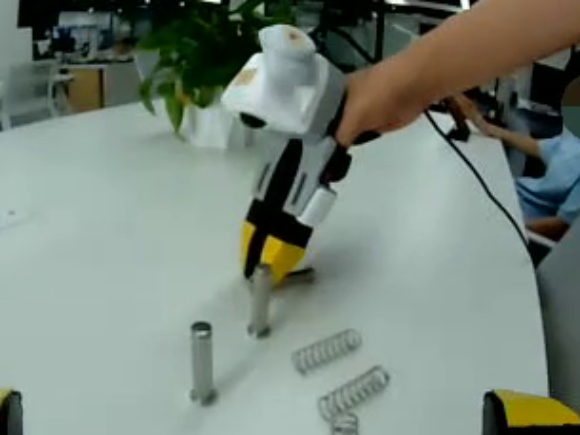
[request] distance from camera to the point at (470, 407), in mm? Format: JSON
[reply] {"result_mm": 237}
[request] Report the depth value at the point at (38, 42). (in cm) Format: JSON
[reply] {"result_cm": 440.8}
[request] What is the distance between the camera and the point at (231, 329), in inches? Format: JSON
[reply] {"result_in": 11.7}
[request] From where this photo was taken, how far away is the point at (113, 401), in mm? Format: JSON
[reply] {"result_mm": 214}
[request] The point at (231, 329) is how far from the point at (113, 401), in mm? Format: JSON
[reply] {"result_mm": 108}
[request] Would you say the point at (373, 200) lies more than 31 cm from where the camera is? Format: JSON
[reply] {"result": true}
